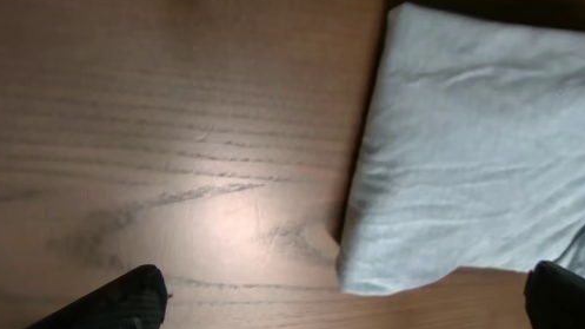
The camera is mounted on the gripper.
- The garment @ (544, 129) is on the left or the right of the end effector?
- Right
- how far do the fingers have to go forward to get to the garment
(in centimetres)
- Roughly 14.7 cm
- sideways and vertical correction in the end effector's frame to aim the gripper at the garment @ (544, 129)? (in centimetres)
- Right 12.3 cm; down 2.1 cm
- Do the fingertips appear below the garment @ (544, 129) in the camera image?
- Yes
